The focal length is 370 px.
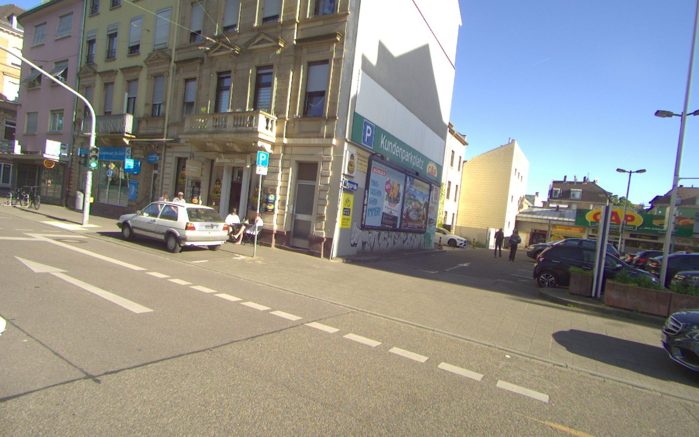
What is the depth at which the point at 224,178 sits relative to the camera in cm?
1593

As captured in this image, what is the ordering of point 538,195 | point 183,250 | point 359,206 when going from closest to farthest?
point 183,250
point 359,206
point 538,195

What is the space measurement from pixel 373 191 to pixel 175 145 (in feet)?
32.9

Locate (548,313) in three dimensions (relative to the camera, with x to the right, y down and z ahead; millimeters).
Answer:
(4565, 2090, 8359)

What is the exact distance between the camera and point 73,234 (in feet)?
40.9

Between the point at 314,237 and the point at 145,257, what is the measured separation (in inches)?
215

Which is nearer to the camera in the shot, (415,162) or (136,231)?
(136,231)

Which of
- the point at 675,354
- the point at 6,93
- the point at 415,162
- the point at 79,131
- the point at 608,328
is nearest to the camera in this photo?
the point at 675,354

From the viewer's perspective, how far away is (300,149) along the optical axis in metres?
13.9

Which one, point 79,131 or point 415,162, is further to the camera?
point 79,131

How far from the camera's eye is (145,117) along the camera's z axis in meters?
19.1

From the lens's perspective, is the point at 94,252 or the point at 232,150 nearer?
the point at 94,252

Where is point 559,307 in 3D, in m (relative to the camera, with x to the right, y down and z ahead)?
(5.17, 2.12, 8.97)

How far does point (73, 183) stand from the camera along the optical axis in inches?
901

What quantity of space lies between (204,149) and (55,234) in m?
6.51

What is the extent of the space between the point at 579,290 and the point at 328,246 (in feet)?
25.4

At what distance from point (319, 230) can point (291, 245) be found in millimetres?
1556

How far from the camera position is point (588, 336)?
22.6 feet

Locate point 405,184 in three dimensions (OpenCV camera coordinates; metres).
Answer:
(2.71, -1.58, 17.85)

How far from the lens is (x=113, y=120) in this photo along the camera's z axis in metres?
19.6

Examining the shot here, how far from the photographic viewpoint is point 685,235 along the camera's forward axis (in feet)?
132

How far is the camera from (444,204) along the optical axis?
41559 mm

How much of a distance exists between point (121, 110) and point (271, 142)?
11.9 meters
